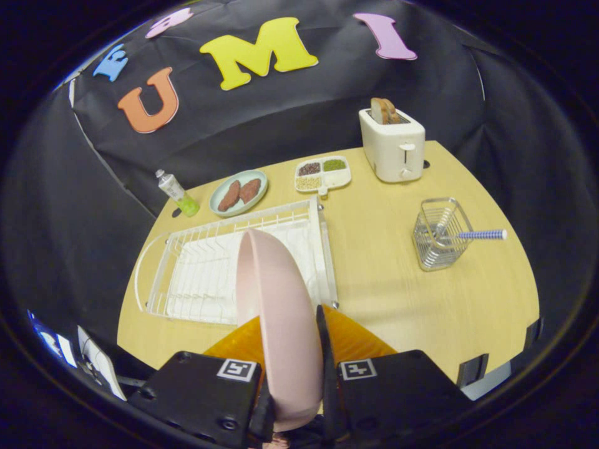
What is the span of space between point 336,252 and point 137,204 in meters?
1.006

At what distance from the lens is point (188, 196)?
0.594 meters

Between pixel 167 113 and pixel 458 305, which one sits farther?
pixel 167 113

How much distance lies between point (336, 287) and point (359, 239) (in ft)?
0.410

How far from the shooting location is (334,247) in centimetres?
39.7

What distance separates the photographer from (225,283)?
39.6cm

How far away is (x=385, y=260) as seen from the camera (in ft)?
1.131

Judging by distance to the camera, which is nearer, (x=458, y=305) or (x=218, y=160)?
(x=458, y=305)

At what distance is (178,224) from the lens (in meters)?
0.622

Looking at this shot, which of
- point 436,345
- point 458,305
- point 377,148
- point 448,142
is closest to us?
point 436,345

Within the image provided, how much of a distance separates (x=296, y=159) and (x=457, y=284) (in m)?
0.651

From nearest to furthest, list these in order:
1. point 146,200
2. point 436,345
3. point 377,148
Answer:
point 436,345 → point 377,148 → point 146,200

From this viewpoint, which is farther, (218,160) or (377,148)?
(218,160)

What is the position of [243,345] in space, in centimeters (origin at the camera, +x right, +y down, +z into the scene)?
(-3.0, 7.3, 8.5)

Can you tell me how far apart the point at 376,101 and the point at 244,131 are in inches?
18.66

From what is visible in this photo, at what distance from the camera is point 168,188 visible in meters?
0.513

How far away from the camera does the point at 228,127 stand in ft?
2.064

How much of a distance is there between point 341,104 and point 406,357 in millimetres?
753

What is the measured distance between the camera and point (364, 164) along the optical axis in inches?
22.12

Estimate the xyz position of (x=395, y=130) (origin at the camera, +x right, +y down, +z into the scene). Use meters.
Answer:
(0.209, -0.238, 0.356)

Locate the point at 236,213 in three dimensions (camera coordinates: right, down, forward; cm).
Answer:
(-17.7, -3.6, 54.5)

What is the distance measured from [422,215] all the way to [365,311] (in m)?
0.208

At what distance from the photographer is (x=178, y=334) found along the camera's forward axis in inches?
12.95
